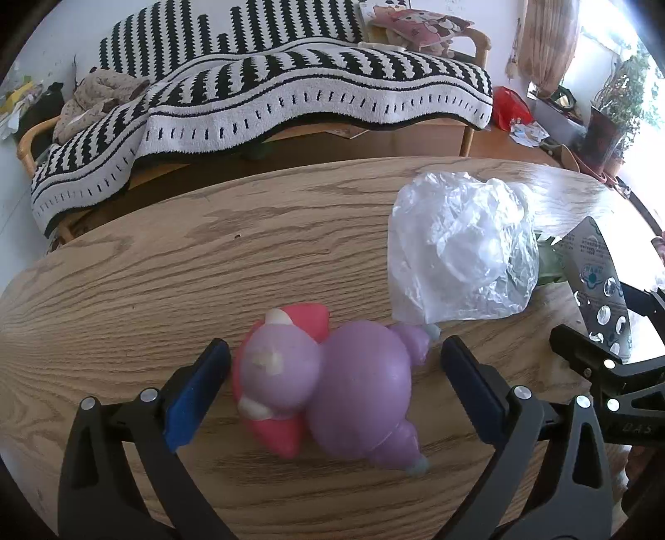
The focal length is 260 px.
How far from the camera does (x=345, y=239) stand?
0.159 metres

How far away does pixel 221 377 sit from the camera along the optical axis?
0.321 ft

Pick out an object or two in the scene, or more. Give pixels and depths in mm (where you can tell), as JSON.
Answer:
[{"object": "crumpled clear plastic bag", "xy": [461, 249]}, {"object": "wooden table", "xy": [166, 270], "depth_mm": 146}]

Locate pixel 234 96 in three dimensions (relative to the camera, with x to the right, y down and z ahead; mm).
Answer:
(-233, -406, 465)

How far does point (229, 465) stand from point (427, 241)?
128mm

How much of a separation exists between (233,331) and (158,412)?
0.225 ft

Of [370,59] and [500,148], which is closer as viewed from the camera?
[370,59]

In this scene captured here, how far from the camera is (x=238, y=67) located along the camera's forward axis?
47.3 cm

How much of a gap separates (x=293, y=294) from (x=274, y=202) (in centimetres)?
7.9

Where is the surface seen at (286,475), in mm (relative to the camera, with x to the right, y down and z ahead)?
(-20, 89, 82)

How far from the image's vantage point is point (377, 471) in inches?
3.28

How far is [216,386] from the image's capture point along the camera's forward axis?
0.092m

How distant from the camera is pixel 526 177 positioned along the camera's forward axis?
217 mm

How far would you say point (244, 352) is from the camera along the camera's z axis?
79mm

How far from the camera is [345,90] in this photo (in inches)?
20.96

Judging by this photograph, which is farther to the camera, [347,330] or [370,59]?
[370,59]

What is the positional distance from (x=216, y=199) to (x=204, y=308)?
0.324 ft

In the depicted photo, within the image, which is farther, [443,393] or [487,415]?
[443,393]
